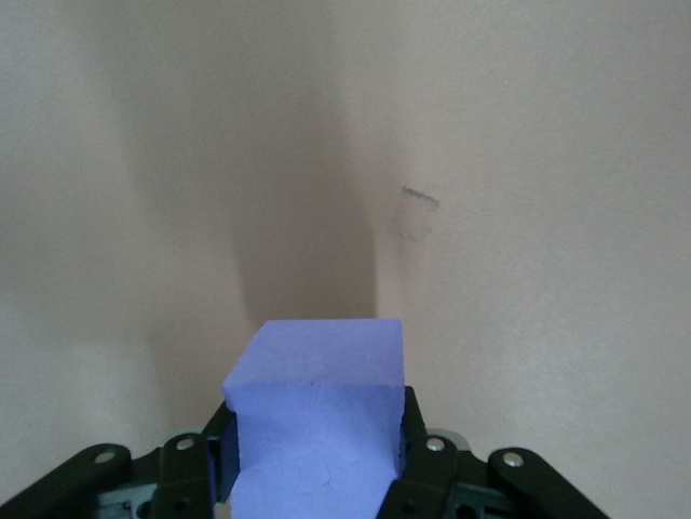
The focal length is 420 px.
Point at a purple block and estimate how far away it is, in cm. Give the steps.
Location: (315, 388)
Endpoints: (239, 418), (401, 418)
Span in the image = 401 - 239 = 162 px
Physical span: about 5.2 cm
Distance from the camera = focal length * physical span / span in the image = 420 * 5.2 / 162 = 13.5 cm
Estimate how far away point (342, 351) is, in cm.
15.0
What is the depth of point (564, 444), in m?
0.231
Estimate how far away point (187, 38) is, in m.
0.210
